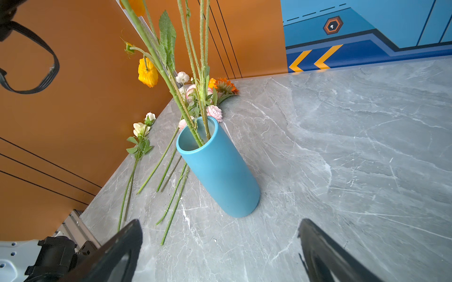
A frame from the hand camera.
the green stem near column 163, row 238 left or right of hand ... Left
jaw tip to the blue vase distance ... 5.3 inches
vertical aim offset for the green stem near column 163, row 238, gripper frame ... Down by 11.8 inches
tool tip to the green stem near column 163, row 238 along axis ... 7.2 inches
